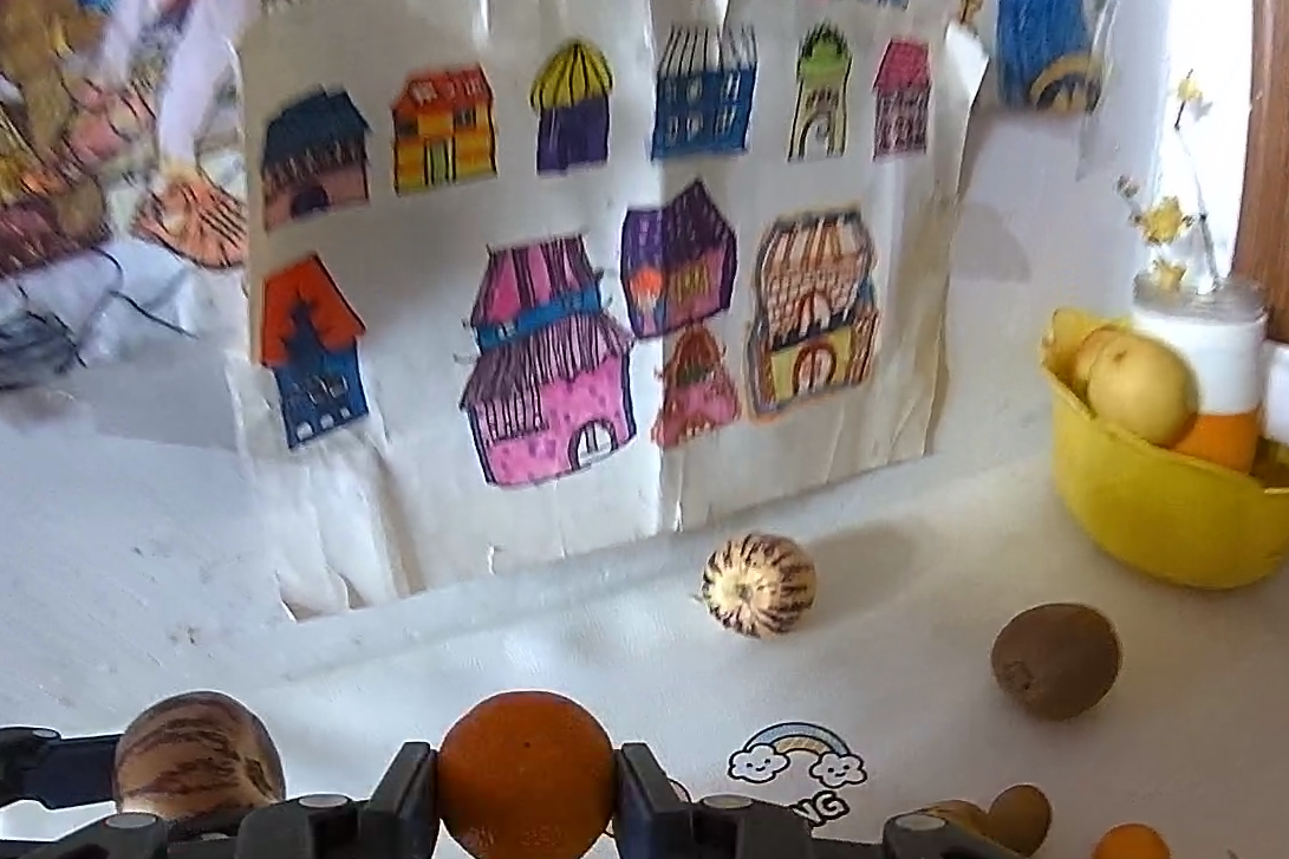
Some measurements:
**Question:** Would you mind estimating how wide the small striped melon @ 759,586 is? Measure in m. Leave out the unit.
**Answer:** 0.054

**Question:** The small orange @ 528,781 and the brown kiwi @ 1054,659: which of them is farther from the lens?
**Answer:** brown kiwi

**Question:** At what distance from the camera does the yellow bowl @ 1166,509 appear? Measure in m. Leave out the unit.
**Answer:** 0.363

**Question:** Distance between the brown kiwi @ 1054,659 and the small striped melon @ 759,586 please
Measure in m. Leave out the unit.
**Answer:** 0.140

